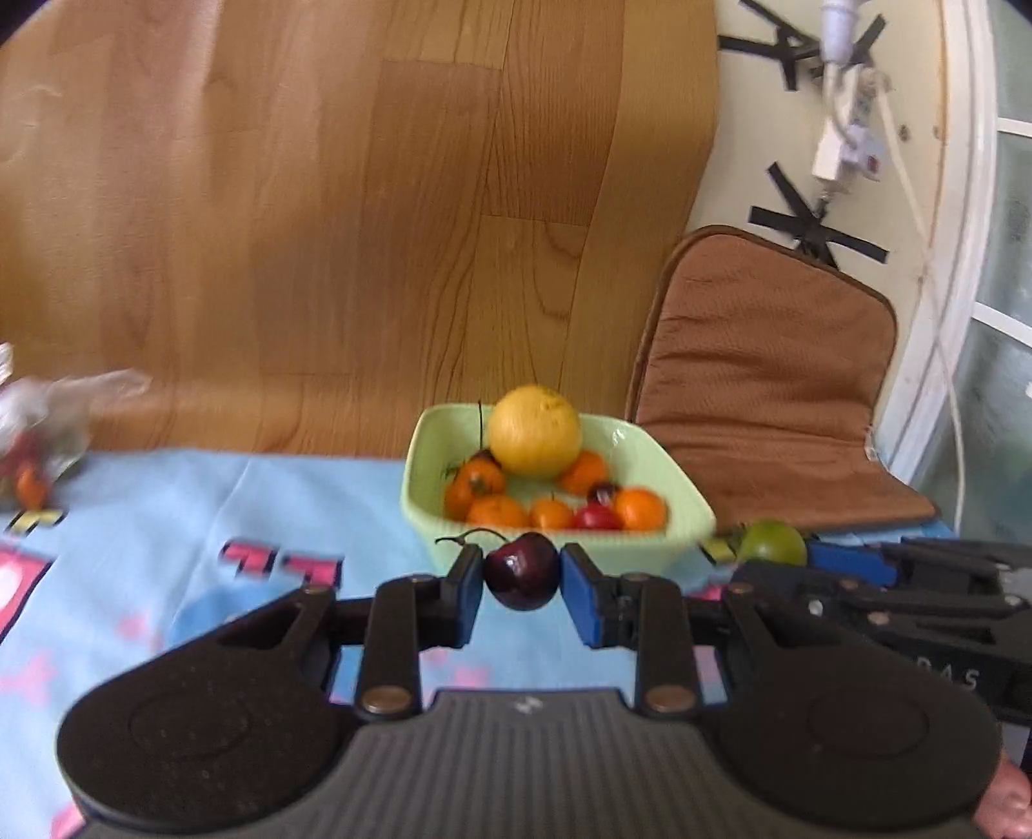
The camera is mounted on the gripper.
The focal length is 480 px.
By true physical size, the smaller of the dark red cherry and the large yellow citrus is the dark red cherry.
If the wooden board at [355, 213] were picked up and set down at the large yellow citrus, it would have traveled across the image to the right.
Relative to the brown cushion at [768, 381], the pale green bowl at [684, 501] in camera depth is closer.
